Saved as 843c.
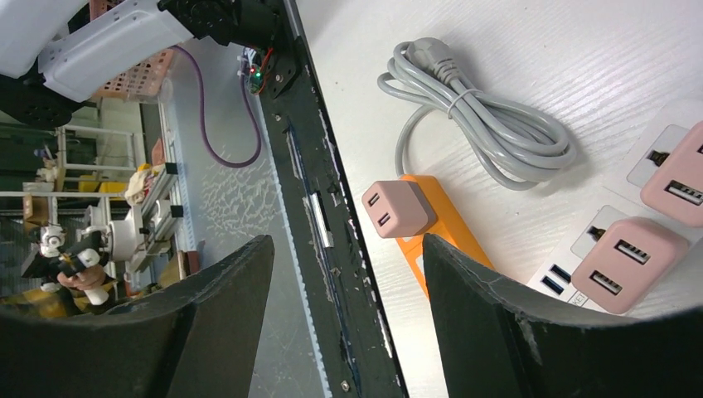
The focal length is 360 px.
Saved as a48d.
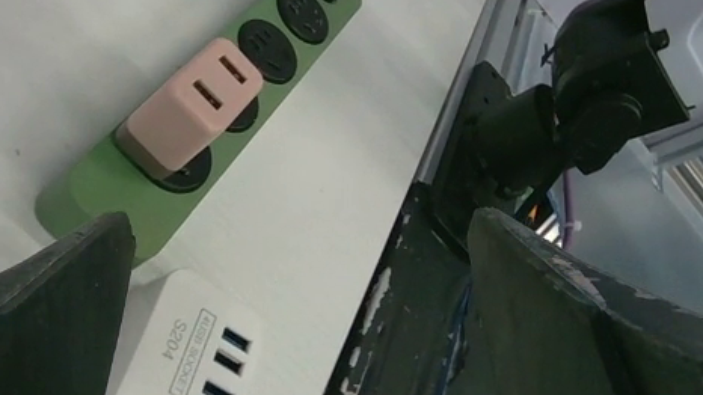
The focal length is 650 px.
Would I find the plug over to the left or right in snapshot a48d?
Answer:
left
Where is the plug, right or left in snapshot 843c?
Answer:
right
